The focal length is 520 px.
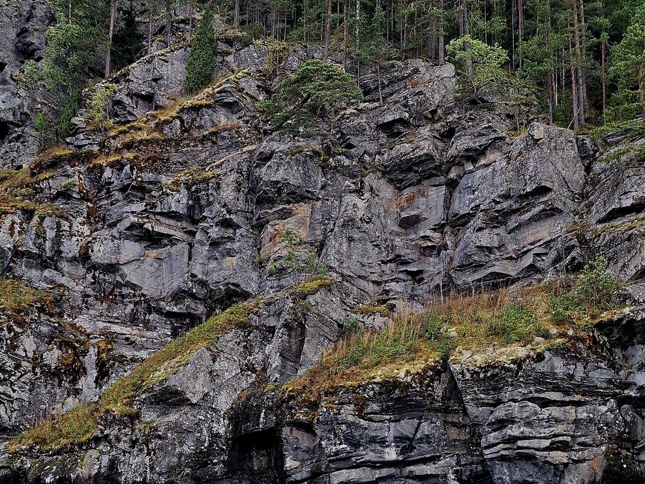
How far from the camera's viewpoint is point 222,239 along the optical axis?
29.2m

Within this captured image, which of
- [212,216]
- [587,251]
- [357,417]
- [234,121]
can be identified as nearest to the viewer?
[357,417]

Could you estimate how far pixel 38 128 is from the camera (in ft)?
127

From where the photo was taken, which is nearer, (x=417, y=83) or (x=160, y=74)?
(x=417, y=83)

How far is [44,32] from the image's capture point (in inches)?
1844

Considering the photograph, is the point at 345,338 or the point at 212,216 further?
the point at 212,216

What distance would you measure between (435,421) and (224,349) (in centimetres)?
982

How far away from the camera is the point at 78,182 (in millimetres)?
31900

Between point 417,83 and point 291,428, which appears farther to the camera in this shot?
point 417,83

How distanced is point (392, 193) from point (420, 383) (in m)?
13.7

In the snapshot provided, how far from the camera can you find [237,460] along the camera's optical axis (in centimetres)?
1971

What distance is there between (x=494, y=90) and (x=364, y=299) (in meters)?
15.7

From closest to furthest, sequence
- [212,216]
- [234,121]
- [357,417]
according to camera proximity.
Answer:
[357,417]
[212,216]
[234,121]

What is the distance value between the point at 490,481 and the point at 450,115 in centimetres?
2131

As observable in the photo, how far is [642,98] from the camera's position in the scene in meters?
25.4

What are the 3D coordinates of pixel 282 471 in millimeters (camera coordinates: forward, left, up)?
(18036, 1433, -8096)

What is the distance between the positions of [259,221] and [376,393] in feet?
47.5

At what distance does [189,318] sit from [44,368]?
24.3 ft

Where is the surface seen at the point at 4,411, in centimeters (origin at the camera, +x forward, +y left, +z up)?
(2184, 1384, -740)

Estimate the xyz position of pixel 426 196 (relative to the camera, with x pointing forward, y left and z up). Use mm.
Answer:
(28668, -5676, 2524)

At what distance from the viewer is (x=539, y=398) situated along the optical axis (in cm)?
1641

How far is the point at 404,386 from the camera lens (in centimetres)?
1809

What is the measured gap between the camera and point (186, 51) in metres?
43.3
